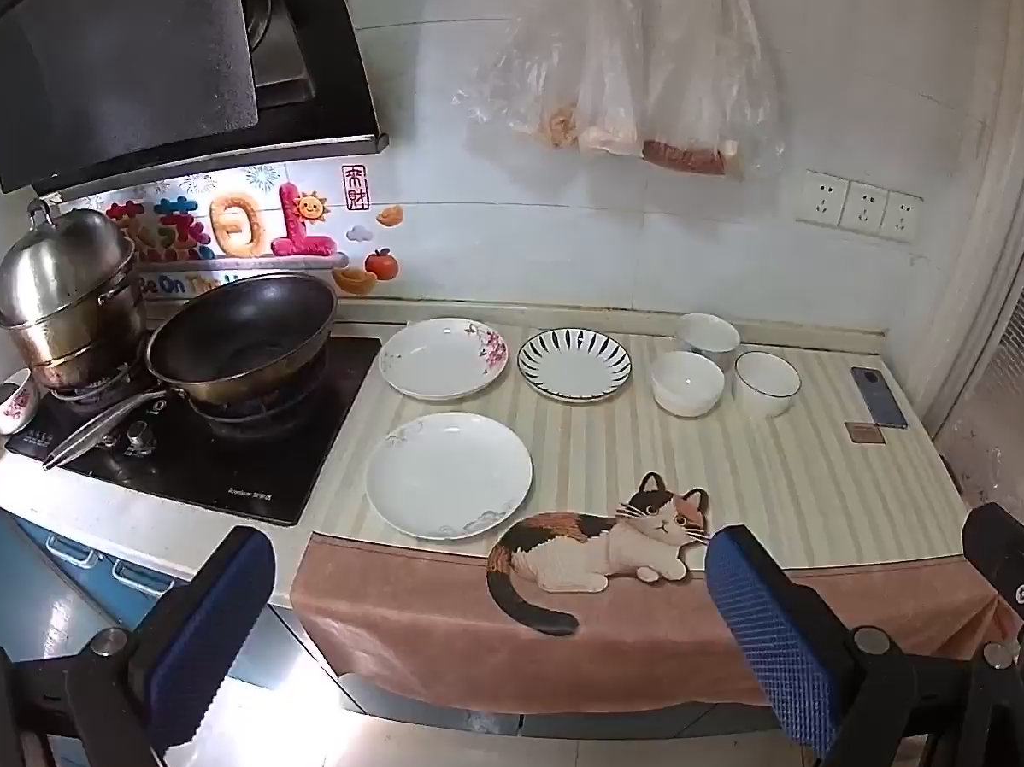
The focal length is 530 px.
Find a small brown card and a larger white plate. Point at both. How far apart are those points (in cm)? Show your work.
Small brown card: at (862, 432), depth ≈ 71.7 cm
Larger white plate: at (449, 474), depth ≈ 69.0 cm
Gap across the image ≈ 68.3 cm
Depth gap = 71.7 − 69.0 = 2.7 cm
Distance = √(gap across the image² + depth gap²) = √(68.3² + 2.7²) = 68.4 cm
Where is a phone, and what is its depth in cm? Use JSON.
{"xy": [871, 382], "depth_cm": 81.6}
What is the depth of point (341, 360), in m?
0.893
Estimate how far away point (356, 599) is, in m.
0.544
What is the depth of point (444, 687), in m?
0.602
